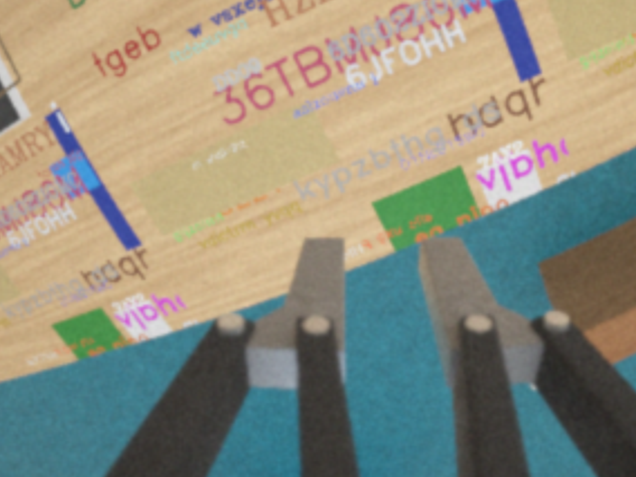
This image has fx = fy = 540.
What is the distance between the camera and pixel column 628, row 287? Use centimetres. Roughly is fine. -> About 118 centimetres.
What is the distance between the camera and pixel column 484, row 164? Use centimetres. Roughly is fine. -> About 35 centimetres.
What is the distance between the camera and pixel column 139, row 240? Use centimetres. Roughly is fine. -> About 40 centimetres.
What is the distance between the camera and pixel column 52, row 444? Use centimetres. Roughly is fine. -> About 205 centimetres.
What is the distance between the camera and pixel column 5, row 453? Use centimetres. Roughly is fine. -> About 215 centimetres.
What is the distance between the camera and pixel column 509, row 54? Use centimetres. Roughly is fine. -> About 31 centimetres.
